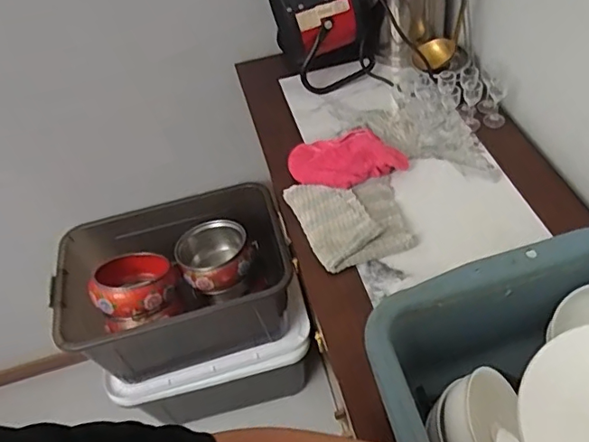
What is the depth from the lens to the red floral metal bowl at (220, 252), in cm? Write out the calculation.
Opposite edges: (174, 256), (254, 256)
True size across the view ~ 19.1 cm
Size in the image = 254 - 174 = 80 px
Focal length ~ 540 px
Distance from the camera = focal length * true size / size in the image = 540 * 19.1 / 80 = 128.9 cm
